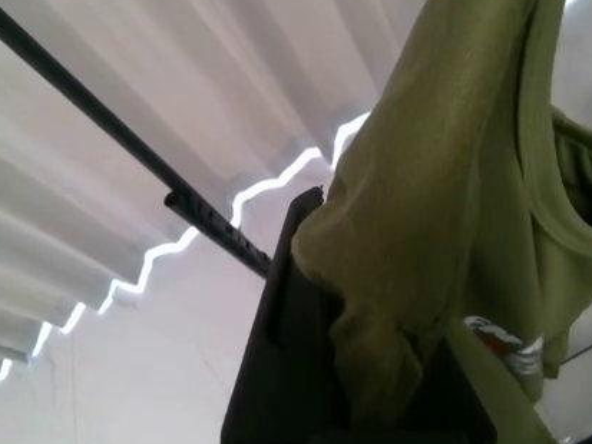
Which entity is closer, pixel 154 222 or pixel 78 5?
pixel 78 5

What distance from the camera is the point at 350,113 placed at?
1.50 meters

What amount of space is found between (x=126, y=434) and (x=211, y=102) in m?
1.01

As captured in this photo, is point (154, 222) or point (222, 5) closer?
point (222, 5)

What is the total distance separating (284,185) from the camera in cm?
155.3

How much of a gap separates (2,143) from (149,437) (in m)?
0.90

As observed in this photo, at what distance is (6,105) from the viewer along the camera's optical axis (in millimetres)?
1096

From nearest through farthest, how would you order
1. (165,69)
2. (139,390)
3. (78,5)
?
(78,5) < (165,69) < (139,390)

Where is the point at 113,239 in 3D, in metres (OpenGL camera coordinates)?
(-0.604, -0.060, -1.534)

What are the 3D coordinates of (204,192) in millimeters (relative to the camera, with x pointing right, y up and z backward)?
(-298, 96, -1513)

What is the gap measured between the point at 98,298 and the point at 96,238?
26.5 cm

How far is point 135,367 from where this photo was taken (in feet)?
4.84

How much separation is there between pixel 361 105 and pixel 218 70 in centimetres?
48.3

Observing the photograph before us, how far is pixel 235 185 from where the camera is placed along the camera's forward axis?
61.46 inches

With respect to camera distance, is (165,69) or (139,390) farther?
(139,390)

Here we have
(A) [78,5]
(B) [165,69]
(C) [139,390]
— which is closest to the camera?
(A) [78,5]

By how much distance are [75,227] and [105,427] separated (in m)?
0.62

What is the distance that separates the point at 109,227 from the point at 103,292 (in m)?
0.27

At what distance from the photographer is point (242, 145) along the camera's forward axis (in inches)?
56.95

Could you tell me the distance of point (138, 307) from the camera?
5.198ft

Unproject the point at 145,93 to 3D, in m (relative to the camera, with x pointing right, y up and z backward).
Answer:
(-0.399, 0.341, -1.221)

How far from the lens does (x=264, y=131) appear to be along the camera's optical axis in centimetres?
142.9

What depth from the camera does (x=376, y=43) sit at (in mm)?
1342
